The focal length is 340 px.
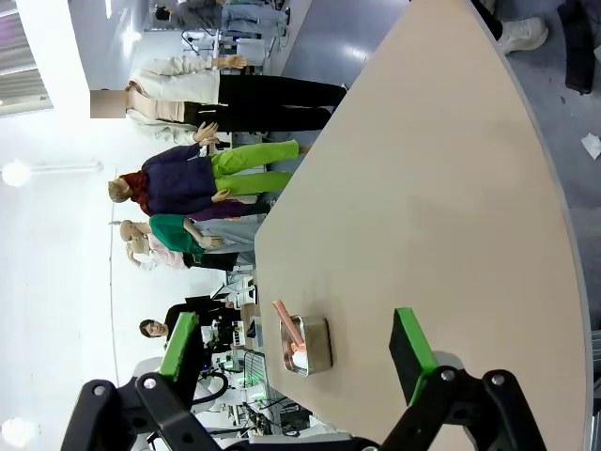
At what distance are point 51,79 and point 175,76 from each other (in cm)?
291.7

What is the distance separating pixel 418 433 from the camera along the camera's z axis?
0.237ft

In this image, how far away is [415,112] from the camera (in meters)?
0.397

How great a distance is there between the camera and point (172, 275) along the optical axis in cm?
441.8

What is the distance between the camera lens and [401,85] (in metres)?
0.421

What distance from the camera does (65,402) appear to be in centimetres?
348.7

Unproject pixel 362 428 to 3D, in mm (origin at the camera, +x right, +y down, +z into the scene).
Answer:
(107, 347, 526)

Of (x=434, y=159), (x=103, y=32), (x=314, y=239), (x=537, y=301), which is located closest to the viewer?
(x=537, y=301)

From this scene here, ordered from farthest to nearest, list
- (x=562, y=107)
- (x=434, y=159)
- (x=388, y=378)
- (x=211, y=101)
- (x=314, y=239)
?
(x=211, y=101), (x=562, y=107), (x=314, y=239), (x=388, y=378), (x=434, y=159)

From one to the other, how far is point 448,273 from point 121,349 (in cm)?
469.9

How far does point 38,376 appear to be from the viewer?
3414mm

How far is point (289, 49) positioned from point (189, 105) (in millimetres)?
1896

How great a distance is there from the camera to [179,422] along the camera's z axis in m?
0.075

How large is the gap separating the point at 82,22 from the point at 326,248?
4115 mm

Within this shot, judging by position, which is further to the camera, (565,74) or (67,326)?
(67,326)

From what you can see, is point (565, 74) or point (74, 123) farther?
point (74, 123)

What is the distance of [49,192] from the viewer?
4.008 m

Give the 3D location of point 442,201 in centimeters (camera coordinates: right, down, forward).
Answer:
(15.9, -3.4, 36.0)

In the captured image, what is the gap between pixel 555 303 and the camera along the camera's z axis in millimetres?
220

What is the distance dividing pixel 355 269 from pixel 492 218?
29.8 centimetres

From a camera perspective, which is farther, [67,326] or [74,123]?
[74,123]

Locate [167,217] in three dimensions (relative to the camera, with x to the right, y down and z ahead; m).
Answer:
(-1.016, -0.108, 2.462)

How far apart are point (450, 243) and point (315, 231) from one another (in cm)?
40.2
